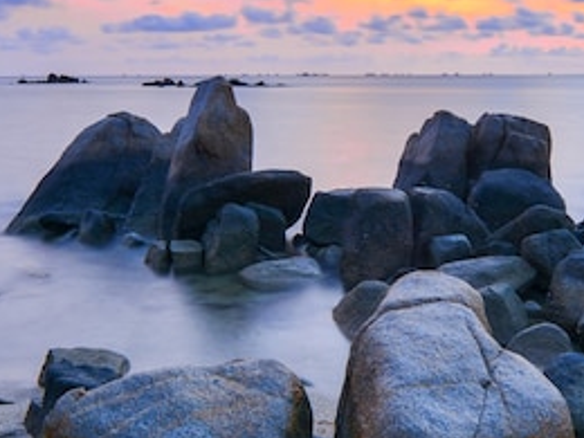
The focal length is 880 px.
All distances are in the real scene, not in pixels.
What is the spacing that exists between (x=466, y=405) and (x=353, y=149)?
966 inches

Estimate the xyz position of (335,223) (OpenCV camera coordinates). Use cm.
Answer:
(59, 7, 1183)

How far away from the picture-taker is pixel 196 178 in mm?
12669

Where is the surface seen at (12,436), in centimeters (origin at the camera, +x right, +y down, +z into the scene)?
(-161, 127, 521)

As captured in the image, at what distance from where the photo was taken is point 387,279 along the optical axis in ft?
31.2

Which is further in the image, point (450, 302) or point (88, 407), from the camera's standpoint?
point (450, 302)

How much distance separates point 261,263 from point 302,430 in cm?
712

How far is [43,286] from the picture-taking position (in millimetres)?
10888

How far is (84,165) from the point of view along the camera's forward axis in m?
14.8

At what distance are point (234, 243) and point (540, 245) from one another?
3.99m

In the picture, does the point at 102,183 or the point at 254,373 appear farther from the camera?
the point at 102,183

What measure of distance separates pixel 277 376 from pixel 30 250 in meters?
10.1

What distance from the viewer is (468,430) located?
10.2 feet

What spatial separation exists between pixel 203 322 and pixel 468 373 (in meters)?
5.94

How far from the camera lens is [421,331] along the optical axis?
3.72 meters

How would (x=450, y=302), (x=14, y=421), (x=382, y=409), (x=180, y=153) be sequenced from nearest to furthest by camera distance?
(x=382, y=409), (x=450, y=302), (x=14, y=421), (x=180, y=153)

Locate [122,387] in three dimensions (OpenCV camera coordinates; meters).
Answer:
(-0.68, 0.69, 3.61)

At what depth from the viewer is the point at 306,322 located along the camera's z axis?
878 cm

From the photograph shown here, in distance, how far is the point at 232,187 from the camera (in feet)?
38.7

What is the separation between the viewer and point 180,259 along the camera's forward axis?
36.4 feet

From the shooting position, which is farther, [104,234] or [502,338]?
[104,234]

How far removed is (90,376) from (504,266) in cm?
437

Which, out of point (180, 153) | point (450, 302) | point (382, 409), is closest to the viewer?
point (382, 409)
